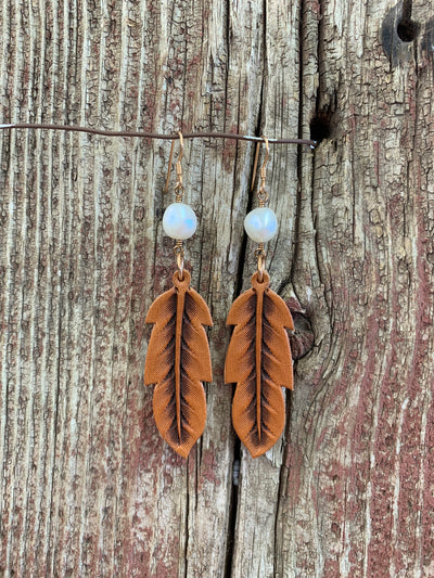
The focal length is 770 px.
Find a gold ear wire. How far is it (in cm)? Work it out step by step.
Position in the image: (178, 161)
Opposite edges: (166, 192), (181, 132)
Size in pixels = sqrt((181 - 166)^2 + (192 - 132)^2) = 62 px
Physical size ≈ 1.7 cm
Depth = focal length * physical size / size in pixels = 770 * 1.7 / 62 = 21.1 cm
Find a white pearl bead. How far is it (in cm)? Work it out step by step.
Position in the image: (179, 221)
Opposite edges: (174, 203), (183, 239)
Size in pixels = sqrt((183 - 174)^2 + (239 - 203)^2) = 37 px
Physical size ≈ 1.0 cm
Depth = focal length * physical size / size in pixels = 770 * 1.0 / 37 = 20.8 cm
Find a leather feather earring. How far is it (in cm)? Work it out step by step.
Position in the image: (177, 337)
Opposite edges: (180, 136), (180, 454)
Size in pixels = 454 - 136 = 318 px
Physical size ≈ 9.0 cm
Depth = focal length * physical size / size in pixels = 770 * 9.0 / 318 = 21.8 cm
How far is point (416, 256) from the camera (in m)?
0.219
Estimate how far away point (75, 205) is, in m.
0.223
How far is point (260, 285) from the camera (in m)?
0.218
